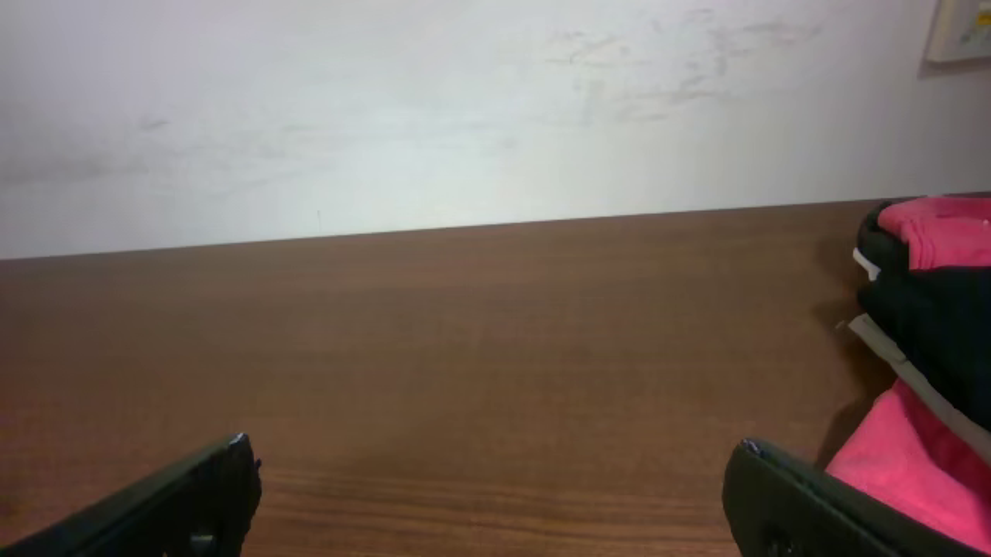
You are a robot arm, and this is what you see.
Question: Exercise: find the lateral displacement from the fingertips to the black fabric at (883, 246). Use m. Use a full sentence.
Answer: The horizontal offset in the image from the tool tip to the black fabric at (883, 246) is 0.305 metres to the right.

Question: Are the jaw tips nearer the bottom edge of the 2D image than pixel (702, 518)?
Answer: No.

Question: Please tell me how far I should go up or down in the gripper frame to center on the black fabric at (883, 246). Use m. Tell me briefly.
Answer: It's 0.069 metres down in the gripper's frame.

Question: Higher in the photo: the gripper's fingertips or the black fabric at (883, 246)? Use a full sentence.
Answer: In the photo, the black fabric at (883, 246) appears higher than the gripper's fingertips.

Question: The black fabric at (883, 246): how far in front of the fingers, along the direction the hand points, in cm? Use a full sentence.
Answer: Ignoring sideways offset, the black fabric at (883, 246) is ahead of the fingertips along the gripper's axis by 29.4 centimetres.

